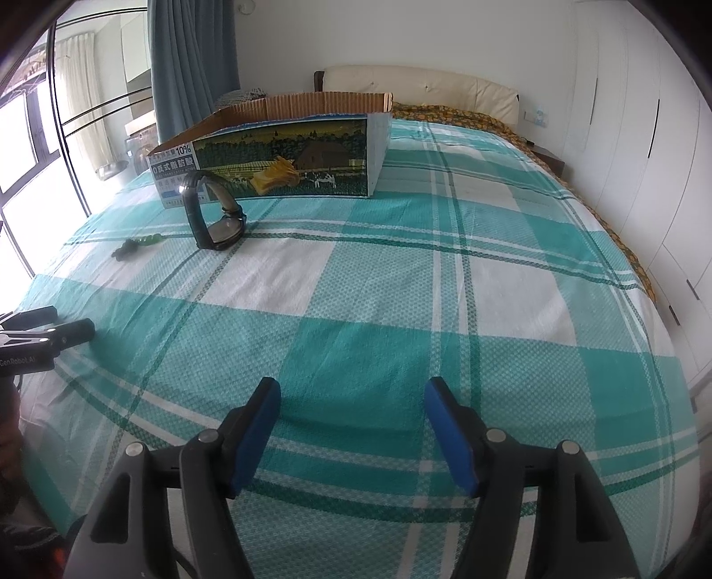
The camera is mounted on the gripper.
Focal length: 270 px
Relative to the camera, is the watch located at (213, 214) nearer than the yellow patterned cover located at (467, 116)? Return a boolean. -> true
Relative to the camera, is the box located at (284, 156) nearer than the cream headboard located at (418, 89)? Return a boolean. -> true
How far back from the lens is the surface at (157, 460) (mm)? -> I'd estimate 59 mm.
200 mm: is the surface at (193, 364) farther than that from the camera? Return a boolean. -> false
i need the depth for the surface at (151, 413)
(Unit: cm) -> I'd say 11.2 cm.
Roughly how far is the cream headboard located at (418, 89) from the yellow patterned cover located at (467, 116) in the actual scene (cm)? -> 44.1 cm
